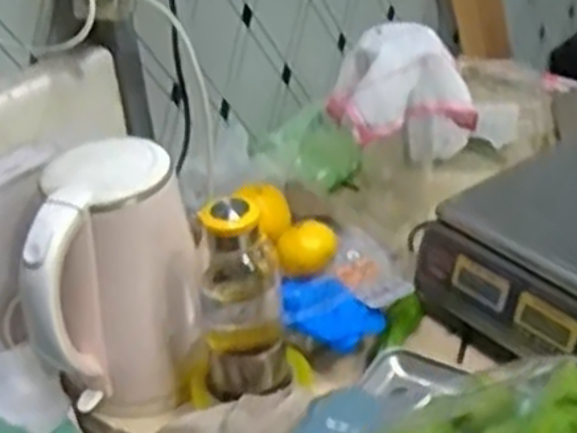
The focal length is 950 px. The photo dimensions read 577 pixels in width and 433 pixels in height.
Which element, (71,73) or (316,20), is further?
(316,20)

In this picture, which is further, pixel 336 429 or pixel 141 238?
pixel 141 238

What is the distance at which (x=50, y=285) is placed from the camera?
76.6 cm

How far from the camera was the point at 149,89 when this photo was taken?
38.92 inches

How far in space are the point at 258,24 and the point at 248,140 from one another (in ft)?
0.459

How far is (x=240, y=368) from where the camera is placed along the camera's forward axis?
83.2 centimetres

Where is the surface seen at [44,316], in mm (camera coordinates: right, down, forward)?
(-205, 84, 790)

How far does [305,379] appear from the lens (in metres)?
0.881

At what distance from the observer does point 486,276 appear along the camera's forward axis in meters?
0.907

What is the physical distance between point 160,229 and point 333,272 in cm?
20.1

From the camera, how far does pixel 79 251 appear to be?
0.784m

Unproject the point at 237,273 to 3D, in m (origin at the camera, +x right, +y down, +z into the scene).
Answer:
(-0.043, 0.047, 0.784)

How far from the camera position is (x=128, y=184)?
0.809 meters

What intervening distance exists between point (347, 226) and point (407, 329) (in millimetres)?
126

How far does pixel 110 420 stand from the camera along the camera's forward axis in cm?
89.7

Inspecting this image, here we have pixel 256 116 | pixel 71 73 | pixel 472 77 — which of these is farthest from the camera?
pixel 472 77

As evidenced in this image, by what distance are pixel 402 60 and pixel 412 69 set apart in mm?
14

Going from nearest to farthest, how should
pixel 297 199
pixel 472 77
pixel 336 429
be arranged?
pixel 336 429 < pixel 297 199 < pixel 472 77

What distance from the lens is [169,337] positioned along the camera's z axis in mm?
879

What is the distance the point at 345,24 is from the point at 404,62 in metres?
0.305

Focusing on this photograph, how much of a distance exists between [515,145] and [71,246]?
0.646m

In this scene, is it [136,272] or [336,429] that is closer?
[336,429]

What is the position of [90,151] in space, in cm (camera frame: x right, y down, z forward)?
(-18.0, -6.0, 85.6)
